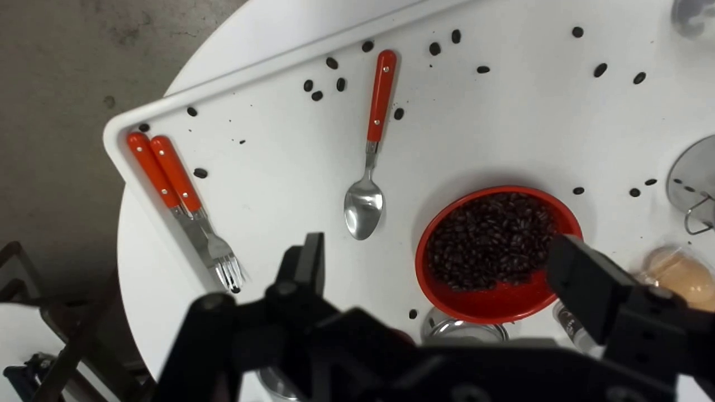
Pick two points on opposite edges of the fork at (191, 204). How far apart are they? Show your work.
True size ≈ 20.2 cm
Edge pixels: (153, 138), (240, 288)
Size in the image = √((240 - 153)² + (288 - 138)²) = 173 px
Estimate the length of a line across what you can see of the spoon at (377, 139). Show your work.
True size ≈ 19.9 cm
Edge pixels: (355, 238), (396, 55)
Size in the image = √((396 - 355)² + (238 - 55)²) = 188 px
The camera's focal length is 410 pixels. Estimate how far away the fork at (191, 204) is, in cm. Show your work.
Distance = focal length × true size / size in the image = 410 × 20.2 / 173 = 47.9 cm
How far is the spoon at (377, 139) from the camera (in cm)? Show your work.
Distance = focal length × true size / size in the image = 410 × 19.9 / 188 = 43.4 cm
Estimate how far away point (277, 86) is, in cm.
39.7
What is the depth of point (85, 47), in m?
1.11
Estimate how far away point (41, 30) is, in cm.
109.0
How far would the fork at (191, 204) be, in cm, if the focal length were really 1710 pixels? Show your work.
Distance = focal length × true size / size in the image = 1710 × 20.2 / 173 = 199.7 cm
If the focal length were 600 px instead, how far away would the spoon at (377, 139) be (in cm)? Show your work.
Distance = focal length × true size / size in the image = 600 × 19.9 / 188 = 63.5 cm
